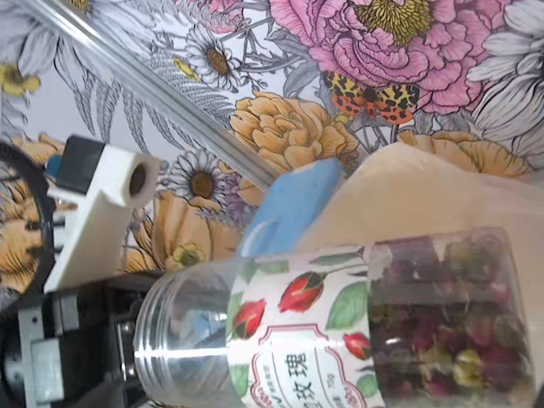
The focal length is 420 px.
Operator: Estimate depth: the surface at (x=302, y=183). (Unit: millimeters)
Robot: 741 millimeters
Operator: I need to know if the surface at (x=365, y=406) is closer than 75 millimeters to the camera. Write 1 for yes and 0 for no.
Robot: 0
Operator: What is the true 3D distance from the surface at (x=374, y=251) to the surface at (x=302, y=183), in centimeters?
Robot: 57.8 centimeters
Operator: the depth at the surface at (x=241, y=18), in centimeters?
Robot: 61.2 centimeters
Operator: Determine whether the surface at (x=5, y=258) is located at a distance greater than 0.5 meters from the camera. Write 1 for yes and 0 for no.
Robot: 1
